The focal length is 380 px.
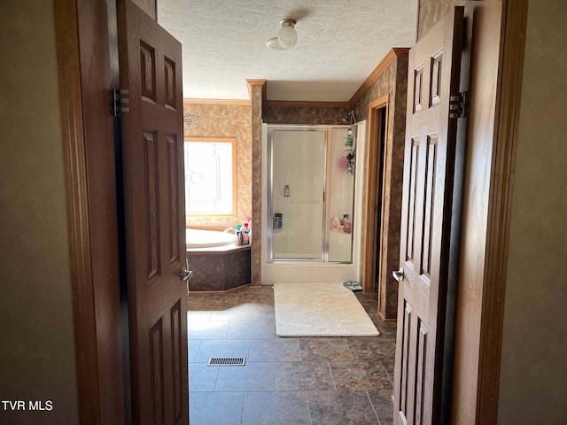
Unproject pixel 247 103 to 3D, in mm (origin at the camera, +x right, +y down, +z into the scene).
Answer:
(-556, -1696, 5871)

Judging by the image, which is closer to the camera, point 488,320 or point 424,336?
point 488,320

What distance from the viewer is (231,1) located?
2.25m

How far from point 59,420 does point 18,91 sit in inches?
41.0

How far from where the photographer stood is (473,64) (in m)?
1.30

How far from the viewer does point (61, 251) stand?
116 centimetres

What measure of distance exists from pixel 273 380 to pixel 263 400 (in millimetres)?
232

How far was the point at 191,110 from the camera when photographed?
5.83 metres

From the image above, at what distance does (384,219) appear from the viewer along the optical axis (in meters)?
3.75

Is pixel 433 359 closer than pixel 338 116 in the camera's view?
Yes

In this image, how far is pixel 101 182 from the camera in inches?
47.9

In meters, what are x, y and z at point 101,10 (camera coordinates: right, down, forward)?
(-0.59, -0.65, 1.22)

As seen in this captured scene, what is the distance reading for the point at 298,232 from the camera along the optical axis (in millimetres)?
4953

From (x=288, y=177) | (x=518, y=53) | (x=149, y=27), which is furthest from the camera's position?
(x=288, y=177)

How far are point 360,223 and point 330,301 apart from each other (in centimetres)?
109

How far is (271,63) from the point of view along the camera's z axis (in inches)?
142

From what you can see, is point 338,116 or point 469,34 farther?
point 338,116

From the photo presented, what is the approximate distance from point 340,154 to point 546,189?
367cm

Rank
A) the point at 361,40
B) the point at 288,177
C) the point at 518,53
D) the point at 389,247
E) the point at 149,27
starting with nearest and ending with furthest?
the point at 518,53, the point at 149,27, the point at 361,40, the point at 389,247, the point at 288,177

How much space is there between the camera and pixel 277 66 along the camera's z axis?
3.74m

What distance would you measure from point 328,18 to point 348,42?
0.52 meters

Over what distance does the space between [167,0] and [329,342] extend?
275 centimetres

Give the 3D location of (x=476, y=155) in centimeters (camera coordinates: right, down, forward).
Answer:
(65, -19, 127)
